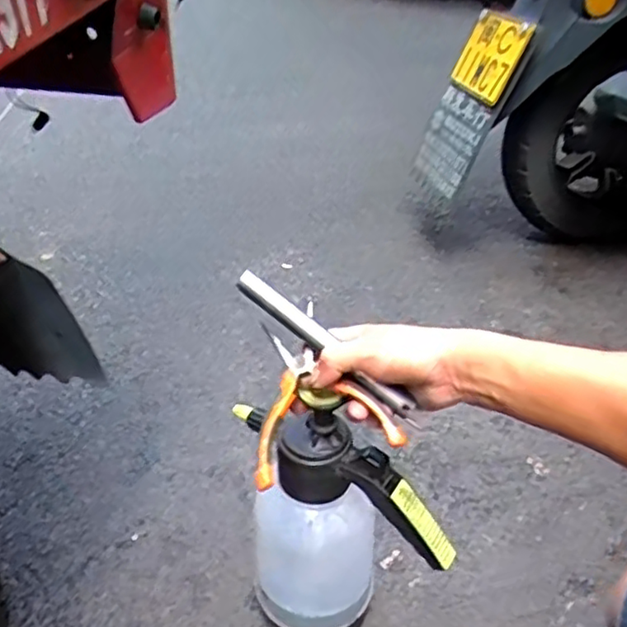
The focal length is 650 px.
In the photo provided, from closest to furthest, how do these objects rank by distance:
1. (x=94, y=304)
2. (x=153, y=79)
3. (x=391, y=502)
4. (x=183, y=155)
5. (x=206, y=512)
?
(x=391, y=502), (x=153, y=79), (x=206, y=512), (x=94, y=304), (x=183, y=155)

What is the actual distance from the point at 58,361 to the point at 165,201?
92.7cm

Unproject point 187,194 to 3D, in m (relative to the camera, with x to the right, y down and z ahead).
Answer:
(-0.289, -0.274, 1.491)

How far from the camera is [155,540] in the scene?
2.619 ft

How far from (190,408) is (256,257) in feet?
1.396

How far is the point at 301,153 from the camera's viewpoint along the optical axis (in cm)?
167.4

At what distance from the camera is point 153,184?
1.537 meters

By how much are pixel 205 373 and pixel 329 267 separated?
1.173 feet

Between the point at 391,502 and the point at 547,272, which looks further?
the point at 547,272

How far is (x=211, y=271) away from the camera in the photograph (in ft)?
4.039

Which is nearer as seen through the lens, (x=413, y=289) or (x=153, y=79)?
(x=153, y=79)

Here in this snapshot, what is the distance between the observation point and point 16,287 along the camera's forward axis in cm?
51.4

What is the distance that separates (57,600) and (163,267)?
662 millimetres

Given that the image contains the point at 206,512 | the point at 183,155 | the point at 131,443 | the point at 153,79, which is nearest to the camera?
the point at 153,79

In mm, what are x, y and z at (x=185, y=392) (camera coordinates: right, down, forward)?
(-197, 121, 999)

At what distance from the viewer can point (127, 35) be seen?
2.122 feet

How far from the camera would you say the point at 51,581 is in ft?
2.475

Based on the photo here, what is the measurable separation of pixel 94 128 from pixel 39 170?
24.9 cm

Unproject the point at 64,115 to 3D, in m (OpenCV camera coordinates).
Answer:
(-0.684, -0.545, 1.786)

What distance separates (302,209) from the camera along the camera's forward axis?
1404 millimetres

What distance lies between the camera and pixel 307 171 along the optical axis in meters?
1.583

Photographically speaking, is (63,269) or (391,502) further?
(63,269)

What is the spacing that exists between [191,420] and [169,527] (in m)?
0.178
